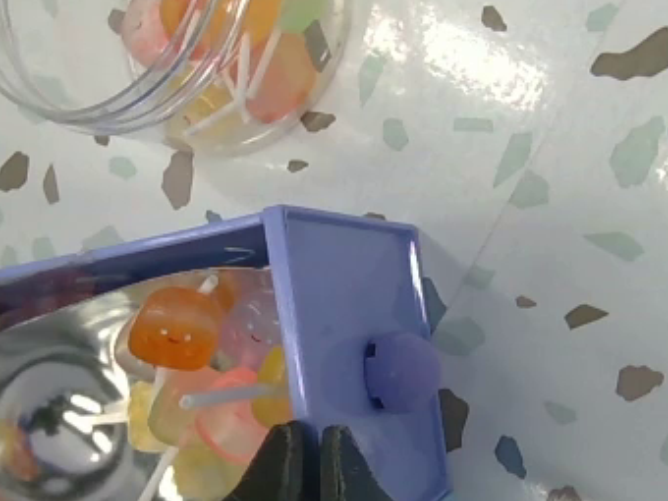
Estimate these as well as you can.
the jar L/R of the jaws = left
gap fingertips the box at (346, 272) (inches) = 1.6
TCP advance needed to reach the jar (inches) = 5.0
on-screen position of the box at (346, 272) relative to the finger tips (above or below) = above
